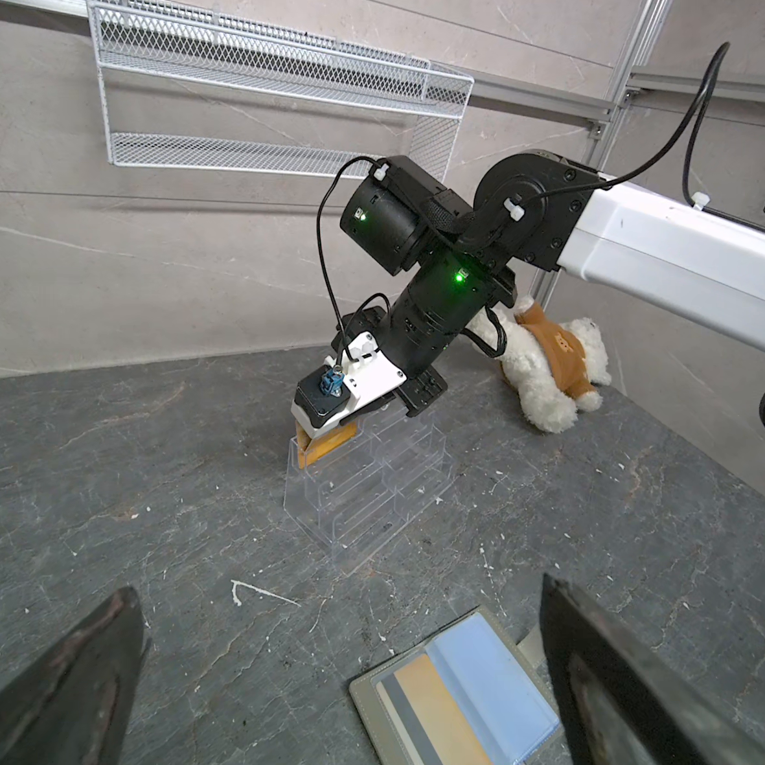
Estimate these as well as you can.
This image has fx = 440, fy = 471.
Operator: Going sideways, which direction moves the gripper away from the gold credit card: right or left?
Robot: Left
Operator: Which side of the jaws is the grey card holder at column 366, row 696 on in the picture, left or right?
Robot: Right
